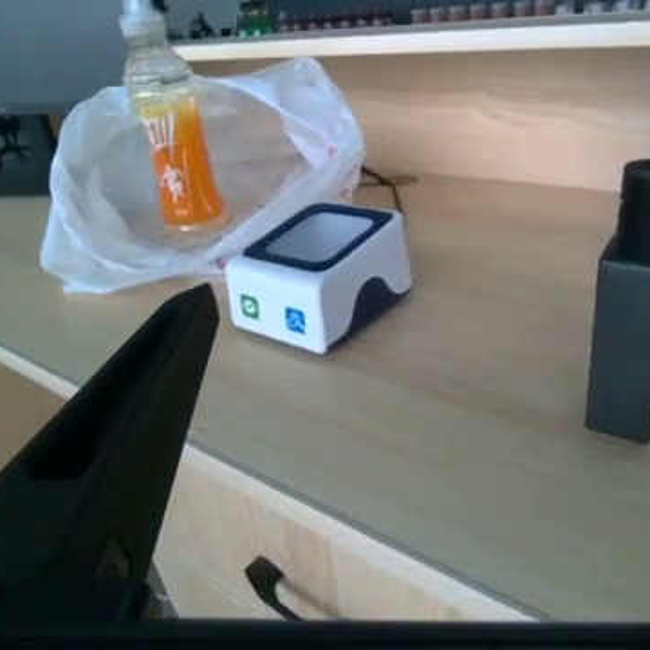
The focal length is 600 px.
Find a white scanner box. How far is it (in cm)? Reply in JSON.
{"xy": [318, 277], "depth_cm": 39.5}
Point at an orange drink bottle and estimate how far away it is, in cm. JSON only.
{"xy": [168, 136], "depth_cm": 61.2}
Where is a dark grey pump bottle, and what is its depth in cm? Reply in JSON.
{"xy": [641, 298], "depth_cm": 26.9}
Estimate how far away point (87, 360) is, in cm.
45.8
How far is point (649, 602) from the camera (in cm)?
24.8
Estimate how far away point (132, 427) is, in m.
0.083
